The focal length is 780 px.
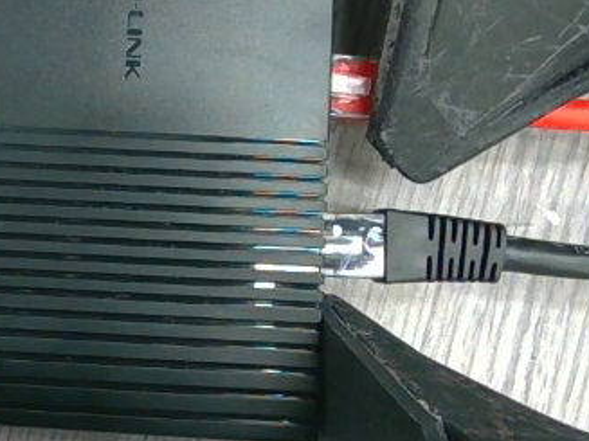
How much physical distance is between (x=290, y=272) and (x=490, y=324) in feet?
0.18

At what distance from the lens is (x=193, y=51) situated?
0.425 ft

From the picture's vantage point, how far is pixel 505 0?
0.405 ft

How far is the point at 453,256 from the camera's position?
0.15 meters

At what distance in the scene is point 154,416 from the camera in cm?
12.6

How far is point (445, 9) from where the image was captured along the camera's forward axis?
12.3 centimetres

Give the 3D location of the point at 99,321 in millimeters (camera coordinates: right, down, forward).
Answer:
(-32, 17, 124)

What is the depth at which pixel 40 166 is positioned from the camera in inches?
4.89

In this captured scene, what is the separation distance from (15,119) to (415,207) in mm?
82

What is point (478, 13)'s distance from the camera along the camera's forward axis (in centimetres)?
12.4

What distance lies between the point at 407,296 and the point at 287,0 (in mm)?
66

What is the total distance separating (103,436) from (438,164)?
82mm

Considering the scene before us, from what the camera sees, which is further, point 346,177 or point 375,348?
point 346,177

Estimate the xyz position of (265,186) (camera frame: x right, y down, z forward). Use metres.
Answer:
(-0.005, -0.006, 0.131)

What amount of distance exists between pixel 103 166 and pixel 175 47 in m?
0.02

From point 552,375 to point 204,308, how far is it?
80 mm

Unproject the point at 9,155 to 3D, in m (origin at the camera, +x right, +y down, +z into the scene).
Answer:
(-0.047, -0.011, 0.123)

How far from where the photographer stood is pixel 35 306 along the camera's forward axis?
123mm

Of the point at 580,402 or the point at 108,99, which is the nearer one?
the point at 108,99

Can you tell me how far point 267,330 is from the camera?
0.13 m

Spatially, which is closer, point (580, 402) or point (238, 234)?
point (238, 234)
